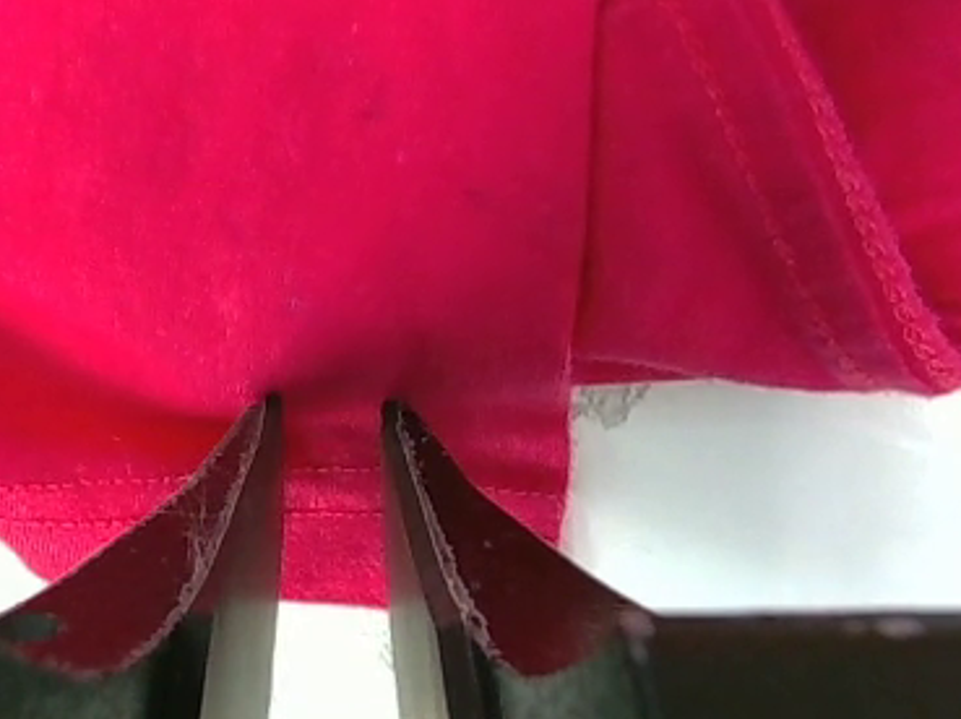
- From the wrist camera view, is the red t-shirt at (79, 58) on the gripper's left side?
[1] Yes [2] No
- [1] Yes
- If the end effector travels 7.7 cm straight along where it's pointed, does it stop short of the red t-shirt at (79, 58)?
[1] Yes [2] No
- [2] No
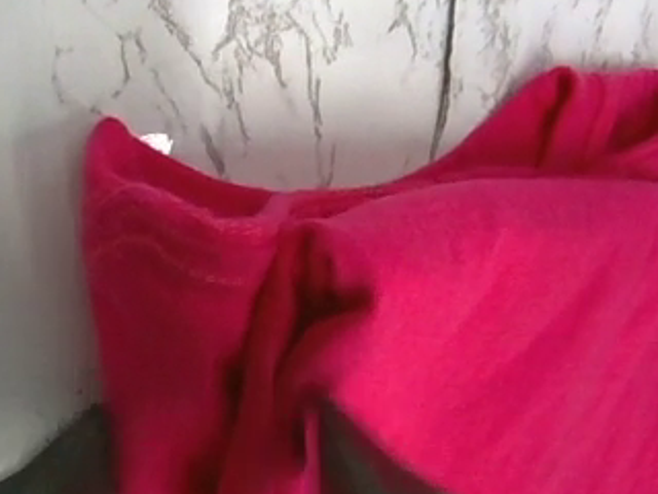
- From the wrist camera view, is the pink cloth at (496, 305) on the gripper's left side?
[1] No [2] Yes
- [1] No
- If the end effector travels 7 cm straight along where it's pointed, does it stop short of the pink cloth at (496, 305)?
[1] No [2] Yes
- [1] No
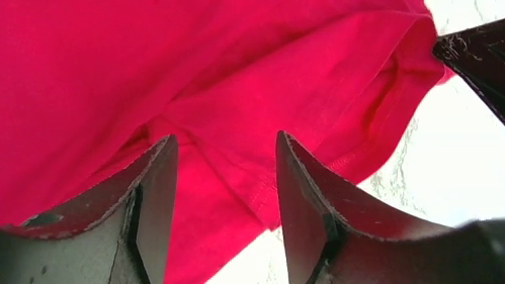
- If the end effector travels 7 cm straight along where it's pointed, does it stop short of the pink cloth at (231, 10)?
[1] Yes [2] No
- [1] Yes
